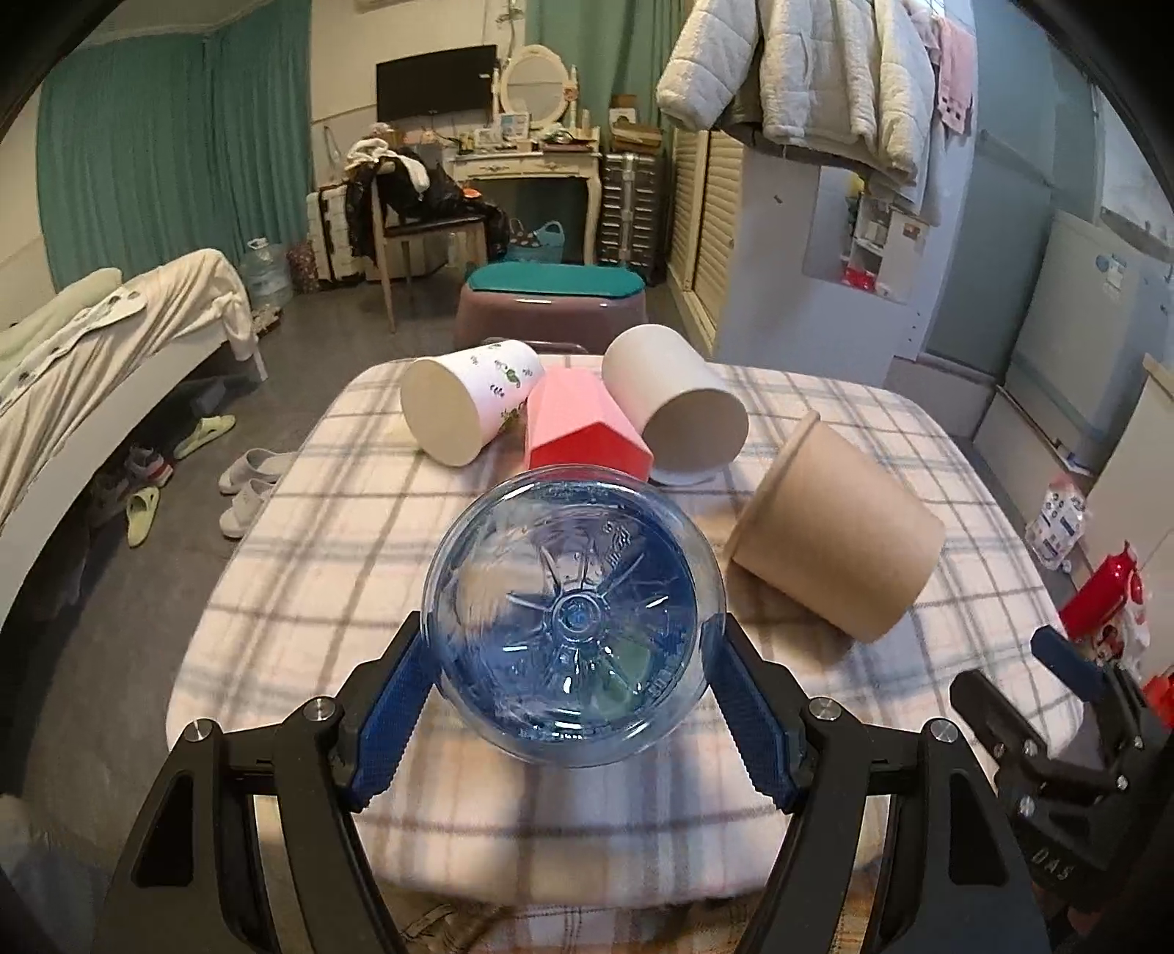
At its longest, the white patterned cup seen at (458, 398) measures roughly 8.9 centimetres.
